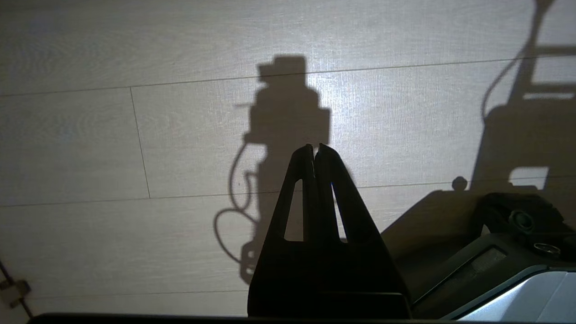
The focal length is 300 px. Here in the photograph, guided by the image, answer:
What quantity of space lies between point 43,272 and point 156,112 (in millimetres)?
418

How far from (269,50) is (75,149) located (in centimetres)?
38.7

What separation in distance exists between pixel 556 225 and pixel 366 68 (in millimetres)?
324

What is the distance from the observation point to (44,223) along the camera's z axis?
0.57m

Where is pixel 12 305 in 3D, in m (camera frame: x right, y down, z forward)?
(-0.566, 0.295, 0.608)

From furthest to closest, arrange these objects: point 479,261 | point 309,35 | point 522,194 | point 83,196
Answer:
point 83,196, point 522,194, point 309,35, point 479,261

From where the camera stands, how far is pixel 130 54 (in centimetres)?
48.7

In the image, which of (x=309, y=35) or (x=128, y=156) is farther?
(x=128, y=156)

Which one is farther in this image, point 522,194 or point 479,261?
point 522,194

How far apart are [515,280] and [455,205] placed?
260 mm

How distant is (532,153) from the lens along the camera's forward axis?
49.8 cm

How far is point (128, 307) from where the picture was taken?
23.97 inches

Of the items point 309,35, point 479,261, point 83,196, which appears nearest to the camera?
point 479,261

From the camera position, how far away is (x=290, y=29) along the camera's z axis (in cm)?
47.0

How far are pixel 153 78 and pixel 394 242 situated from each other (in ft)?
1.67

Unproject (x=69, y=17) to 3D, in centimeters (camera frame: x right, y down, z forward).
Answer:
(-34.8, -23.1, 47.6)

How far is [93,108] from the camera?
0.51 metres

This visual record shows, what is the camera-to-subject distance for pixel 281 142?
0.51m

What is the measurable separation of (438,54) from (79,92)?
0.59 metres

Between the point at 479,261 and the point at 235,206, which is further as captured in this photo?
the point at 235,206

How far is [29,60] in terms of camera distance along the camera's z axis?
49.4 centimetres

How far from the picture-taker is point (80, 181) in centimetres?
54.3

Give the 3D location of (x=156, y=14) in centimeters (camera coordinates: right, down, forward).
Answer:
(-20.7, -23.3, 47.1)
